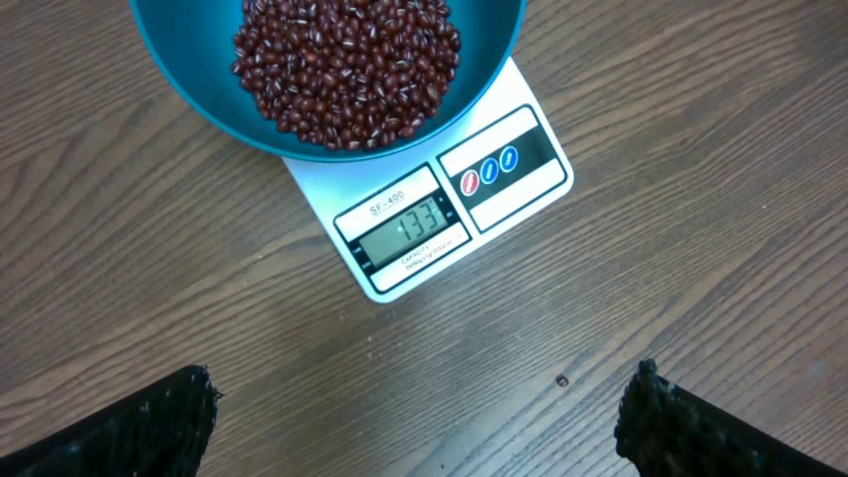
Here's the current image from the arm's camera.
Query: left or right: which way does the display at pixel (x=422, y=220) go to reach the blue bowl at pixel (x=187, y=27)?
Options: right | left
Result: left
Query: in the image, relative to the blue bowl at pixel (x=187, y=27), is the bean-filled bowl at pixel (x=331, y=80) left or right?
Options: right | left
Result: right
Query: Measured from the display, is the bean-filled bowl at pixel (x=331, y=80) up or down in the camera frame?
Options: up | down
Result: up
